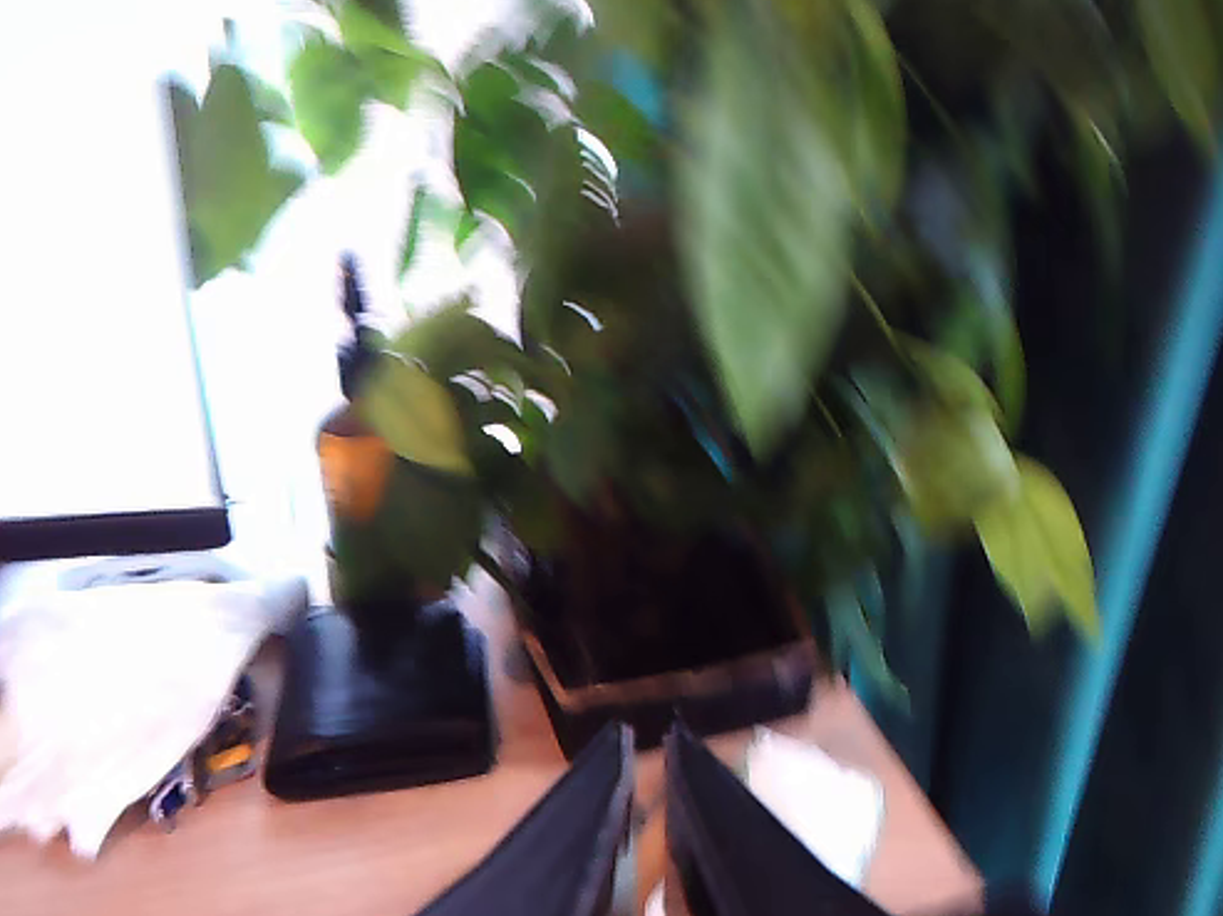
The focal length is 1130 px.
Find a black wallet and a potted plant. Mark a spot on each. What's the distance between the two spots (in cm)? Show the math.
Black wallet: at (383, 708), depth ≈ 49.1 cm
Potted plant: at (752, 179), depth ≈ 21.7 cm
Offset across the image ≈ 19.8 cm
Depth offset = 49.1 - 21.7 = 27.4 cm
Total distance = √(offset across the image² + depth offset²) = √(19.8² + 27.4²) = 33.8 cm
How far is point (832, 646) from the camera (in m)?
0.55
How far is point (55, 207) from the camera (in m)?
0.39
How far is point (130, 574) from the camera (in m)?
0.52
